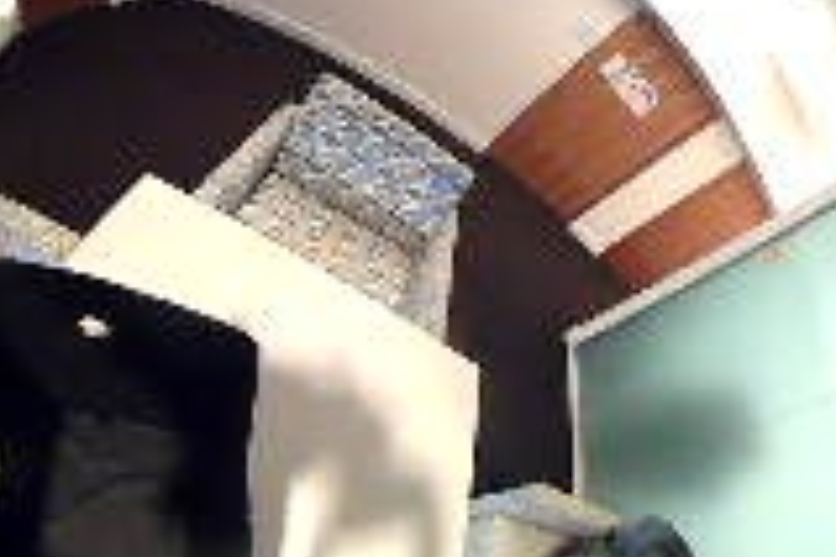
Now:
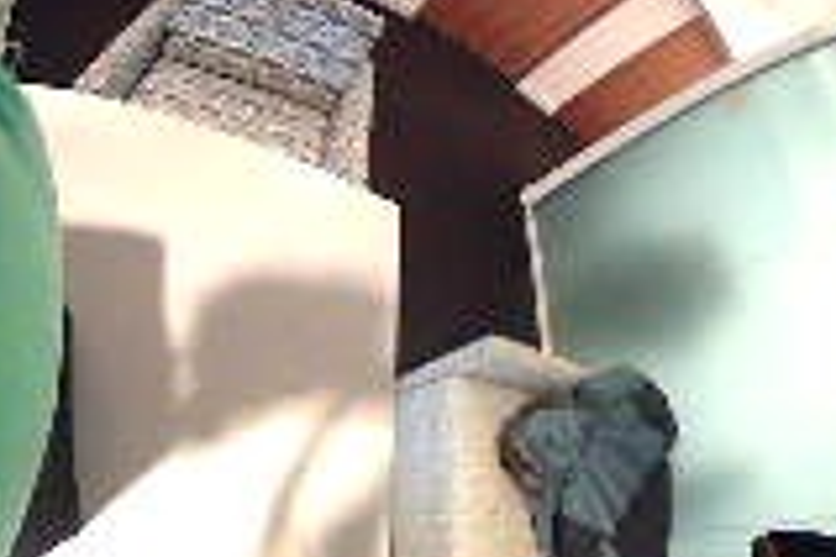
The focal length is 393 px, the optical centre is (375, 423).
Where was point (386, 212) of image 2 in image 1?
[466, 370]
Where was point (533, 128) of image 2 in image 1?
[581, 270]
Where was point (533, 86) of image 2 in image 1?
[584, 227]
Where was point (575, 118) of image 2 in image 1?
[620, 261]
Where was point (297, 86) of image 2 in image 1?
[393, 228]
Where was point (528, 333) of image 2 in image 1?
[564, 478]
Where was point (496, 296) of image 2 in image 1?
[537, 440]
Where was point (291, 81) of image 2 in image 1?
[388, 221]
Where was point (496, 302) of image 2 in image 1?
[537, 445]
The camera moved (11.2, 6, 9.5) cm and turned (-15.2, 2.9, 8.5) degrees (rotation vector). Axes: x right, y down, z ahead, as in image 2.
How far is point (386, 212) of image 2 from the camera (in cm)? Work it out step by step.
Same point in image 1: (466, 370)
Lens distortion: too large to triangulate
Depth ≈ 72.2 cm
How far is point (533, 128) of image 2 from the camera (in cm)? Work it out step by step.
Same point in image 1: (581, 270)
Lens distortion: too large to triangulate
Depth ≈ 313.2 cm
